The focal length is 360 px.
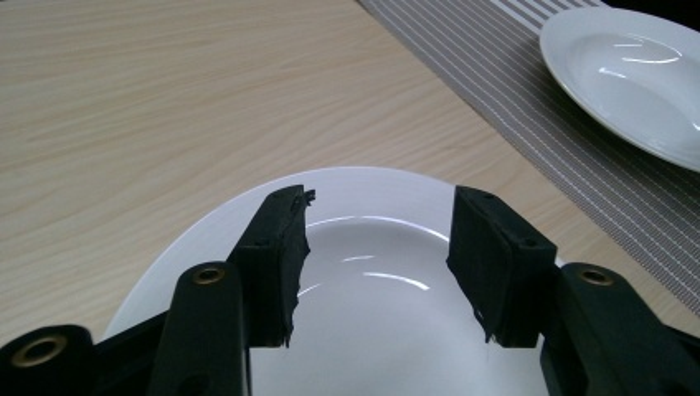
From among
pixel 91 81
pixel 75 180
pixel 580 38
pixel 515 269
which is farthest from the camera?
pixel 580 38

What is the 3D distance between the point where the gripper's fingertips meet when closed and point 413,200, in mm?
75

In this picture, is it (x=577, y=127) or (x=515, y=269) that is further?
(x=577, y=127)

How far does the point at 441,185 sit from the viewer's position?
0.619ft

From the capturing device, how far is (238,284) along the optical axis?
0.220 feet

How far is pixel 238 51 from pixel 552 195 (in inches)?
10.74

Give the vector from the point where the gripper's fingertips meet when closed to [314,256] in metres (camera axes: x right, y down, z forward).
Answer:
(-0.027, 0.021, 0.064)

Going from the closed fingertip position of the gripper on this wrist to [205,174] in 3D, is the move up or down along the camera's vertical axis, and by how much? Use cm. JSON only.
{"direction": "up", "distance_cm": 2.3}

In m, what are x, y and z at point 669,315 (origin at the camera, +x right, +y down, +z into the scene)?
(0.188, 0.070, 0.210)

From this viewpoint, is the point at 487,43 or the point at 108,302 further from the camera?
the point at 487,43

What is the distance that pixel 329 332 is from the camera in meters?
0.169

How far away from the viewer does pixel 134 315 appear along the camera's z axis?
0.126 metres

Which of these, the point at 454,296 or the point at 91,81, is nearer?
the point at 454,296

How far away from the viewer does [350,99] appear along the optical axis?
0.285 meters

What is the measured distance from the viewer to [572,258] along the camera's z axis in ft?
0.737

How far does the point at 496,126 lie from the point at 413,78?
8.1 cm

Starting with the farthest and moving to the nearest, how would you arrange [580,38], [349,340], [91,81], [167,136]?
[580,38] > [91,81] > [167,136] > [349,340]

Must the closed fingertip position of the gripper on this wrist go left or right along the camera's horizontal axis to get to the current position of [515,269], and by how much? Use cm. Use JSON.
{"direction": "right", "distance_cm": 2.5}

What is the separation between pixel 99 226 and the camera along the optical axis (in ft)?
0.660

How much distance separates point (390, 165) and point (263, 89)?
118 mm

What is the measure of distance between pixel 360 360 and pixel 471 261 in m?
0.098

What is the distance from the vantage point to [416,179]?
0.189 metres

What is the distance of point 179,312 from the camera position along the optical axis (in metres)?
0.060

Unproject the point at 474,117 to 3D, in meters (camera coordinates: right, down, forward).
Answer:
(0.101, -0.065, 0.290)

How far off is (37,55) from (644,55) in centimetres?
53.2

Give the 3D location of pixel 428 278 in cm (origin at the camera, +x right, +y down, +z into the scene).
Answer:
(4.0, 4.1, 18.2)

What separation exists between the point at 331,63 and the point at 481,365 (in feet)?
0.830
